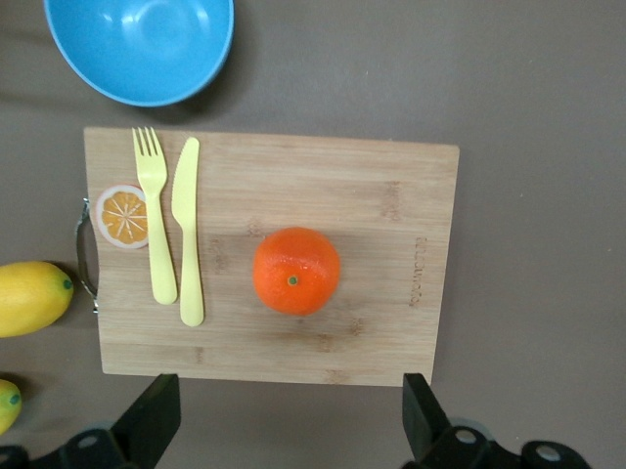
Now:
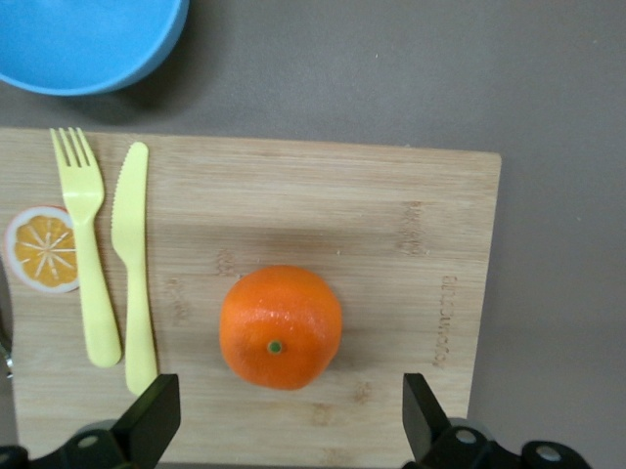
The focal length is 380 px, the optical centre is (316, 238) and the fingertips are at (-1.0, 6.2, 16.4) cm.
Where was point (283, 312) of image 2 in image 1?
[298, 257]
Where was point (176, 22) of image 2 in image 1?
[226, 55]
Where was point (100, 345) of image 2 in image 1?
[162, 288]
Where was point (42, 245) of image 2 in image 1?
[122, 213]
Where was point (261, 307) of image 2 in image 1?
[283, 254]
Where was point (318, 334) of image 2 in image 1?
[323, 274]
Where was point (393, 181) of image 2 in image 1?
[379, 166]
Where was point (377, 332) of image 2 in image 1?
[367, 280]
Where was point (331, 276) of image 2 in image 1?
[332, 236]
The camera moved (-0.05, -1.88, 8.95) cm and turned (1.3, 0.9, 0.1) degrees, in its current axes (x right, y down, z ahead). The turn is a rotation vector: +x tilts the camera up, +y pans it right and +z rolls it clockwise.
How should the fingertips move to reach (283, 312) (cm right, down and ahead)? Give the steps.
Match in image 1: (298, 257)
Lens distortion: small
Without the rotation = (298, 257) rotated by (-1.3, -0.9, -0.1) degrees = (292, 266)
Disparity in y = 266 − 312 = -46 px
Pixels from centre = 266 − 238 = 28 px
Depth = (focal length × move down − pixels from centre × move ahead) / disparity = (380 × (-1.88) − 28 × 8.95) / (-46) = (-714.4 − 250.6) / (-46) = -965 / (-46) = 21.0 cm
Right of the camera = (x − centre x) × depth / focal length = (283 − 316) × 21.0 / 380 = -1.8 cm
Down from the camera = (y − centre y) × depth / focal length = (312 − 238) × 21.0 / 380 = 4.1 cm
Offset = (right, down, depth) − fingertips = (-1.8, 4.1, 21.0) − (-1.0, 6.2, 16.4) = (-0.8, -2.1, 4.6) cm
Would closing now pinch that exact spot? no
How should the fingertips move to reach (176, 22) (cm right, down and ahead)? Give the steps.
Match in image 1: (226, 55)
Lens distortion: small
Without the rotation = (226, 55) rotated by (-1.3, -0.9, -0.1) degrees = (220, 65)
Disparity in x = 220 − 176 = 44 px
Pixels from centre = 220 − 316 = -96 px
Depth = (focal length × move right − pixels from centre × move ahead) / disparity = (380 × (-0.05) − (-96) × 8.95) / 44 = (-19 − (-859.2)) / 44 = 840.2 / 44 = 19.1 cm
Right of the camera ≈ -7.1 cm
Down from the camera ≈ -11.0 cm
Offset = (right, down, depth) − fingertips = (-7.1, -11.0, 19.1) − (-1.0, 6.2, 16.4) = (-6.1, -17.2, 2.7) cm
Would closing now pinch that exact spot? no
